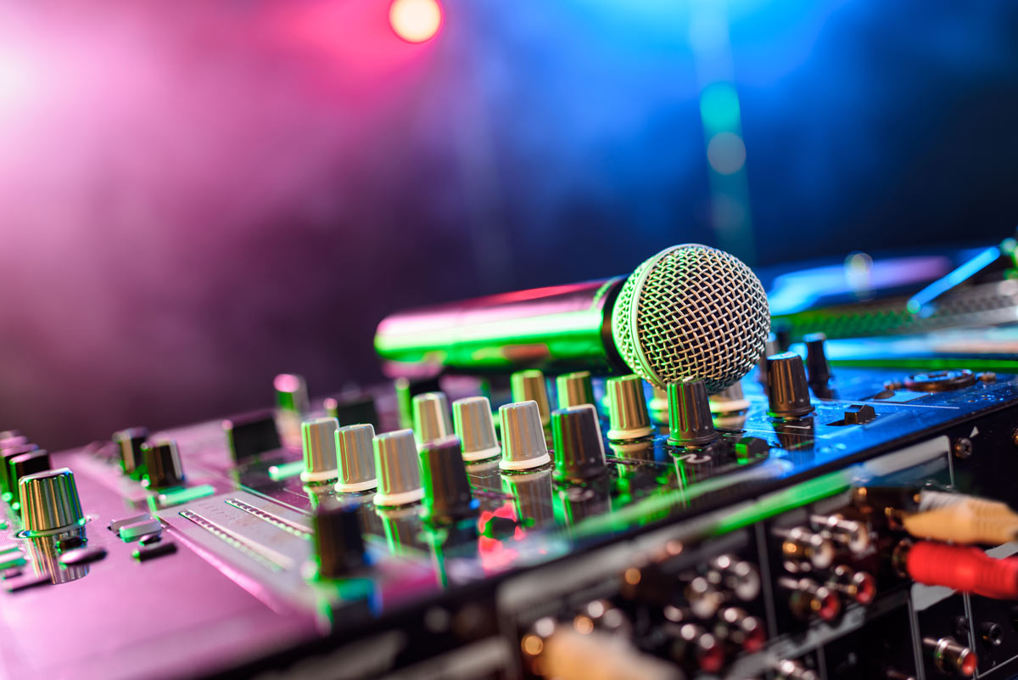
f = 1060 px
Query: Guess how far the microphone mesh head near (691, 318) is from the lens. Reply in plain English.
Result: The distance between the camera and the microphone mesh head near (691, 318) comes out to 321 mm.
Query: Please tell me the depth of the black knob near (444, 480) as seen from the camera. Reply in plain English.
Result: The distance between the camera and the black knob near (444, 480) comes out to 271 mm.
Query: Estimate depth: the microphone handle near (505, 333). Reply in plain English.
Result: The estimated depth of the microphone handle near (505, 333) from the camera is 410 mm.
